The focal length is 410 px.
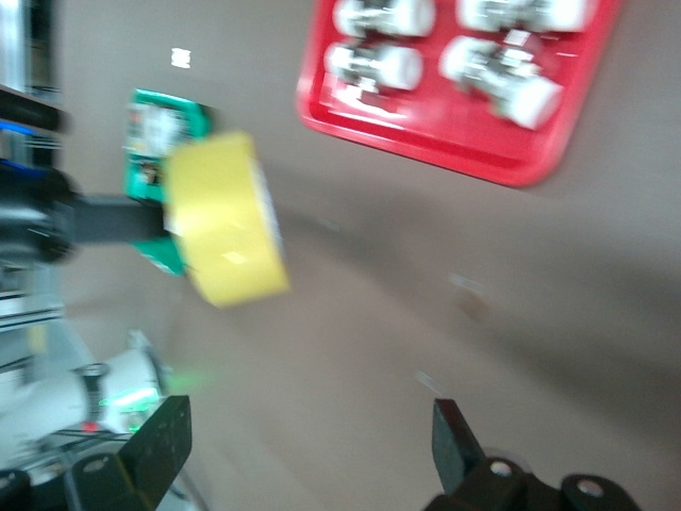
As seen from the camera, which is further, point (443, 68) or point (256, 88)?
point (256, 88)

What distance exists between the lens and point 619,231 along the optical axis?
1.155 feet

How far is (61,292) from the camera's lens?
56.28 inches

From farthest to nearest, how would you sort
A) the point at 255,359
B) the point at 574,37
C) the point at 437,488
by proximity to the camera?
the point at 255,359
the point at 437,488
the point at 574,37

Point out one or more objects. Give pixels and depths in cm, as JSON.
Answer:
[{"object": "tape", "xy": [223, 218], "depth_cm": 24.0}]

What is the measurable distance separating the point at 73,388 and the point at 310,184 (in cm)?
69.4

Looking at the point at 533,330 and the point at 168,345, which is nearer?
the point at 533,330

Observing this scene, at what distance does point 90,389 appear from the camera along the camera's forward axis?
87.1cm

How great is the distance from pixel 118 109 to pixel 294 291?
711 mm

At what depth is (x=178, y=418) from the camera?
0.14m

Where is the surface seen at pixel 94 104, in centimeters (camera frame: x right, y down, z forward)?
(-65.7, -40.2, 107.5)

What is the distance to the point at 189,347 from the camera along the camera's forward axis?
862 mm

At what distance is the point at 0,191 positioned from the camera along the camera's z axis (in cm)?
27.4

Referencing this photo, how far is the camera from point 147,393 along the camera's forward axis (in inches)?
37.05

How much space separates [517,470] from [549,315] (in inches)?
13.01

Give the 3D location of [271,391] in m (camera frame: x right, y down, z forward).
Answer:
(-0.120, 0.225, 0.691)

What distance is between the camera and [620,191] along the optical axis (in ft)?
1.14

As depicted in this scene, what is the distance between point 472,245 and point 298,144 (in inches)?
11.72
